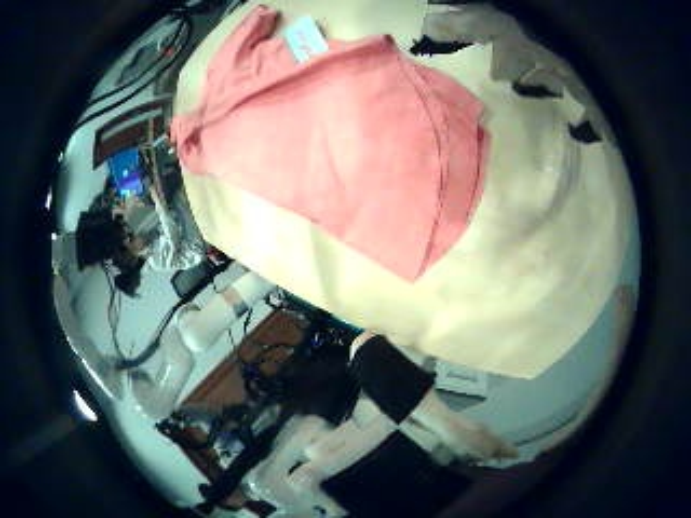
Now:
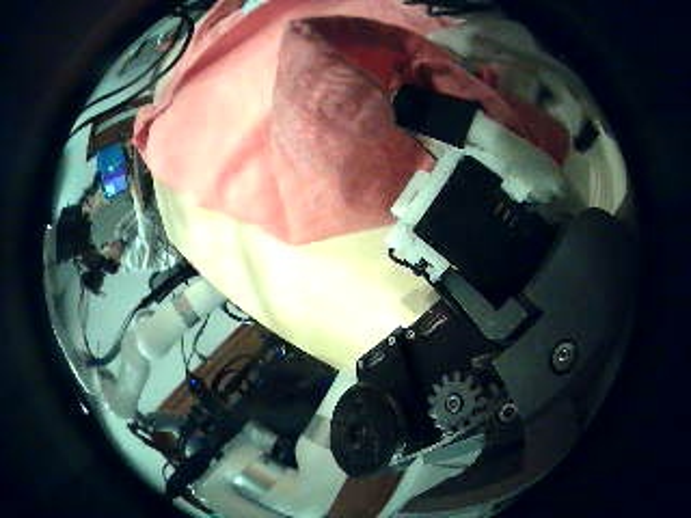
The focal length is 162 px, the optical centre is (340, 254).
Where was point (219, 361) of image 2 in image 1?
[250, 350]
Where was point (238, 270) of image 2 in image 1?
[307, 259]
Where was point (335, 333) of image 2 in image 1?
[396, 302]
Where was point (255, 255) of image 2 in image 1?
[334, 245]
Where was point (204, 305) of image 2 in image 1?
[253, 294]
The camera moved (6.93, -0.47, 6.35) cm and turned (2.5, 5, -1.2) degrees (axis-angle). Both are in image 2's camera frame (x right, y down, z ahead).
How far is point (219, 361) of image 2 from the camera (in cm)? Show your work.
Same point in image 1: (250, 350)
Lens distortion: too large to triangulate
Depth by eye: about 110.8 cm
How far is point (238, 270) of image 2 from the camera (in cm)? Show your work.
Same point in image 1: (307, 259)
Lens distortion: too large to triangulate
Depth by eye: about 22.1 cm
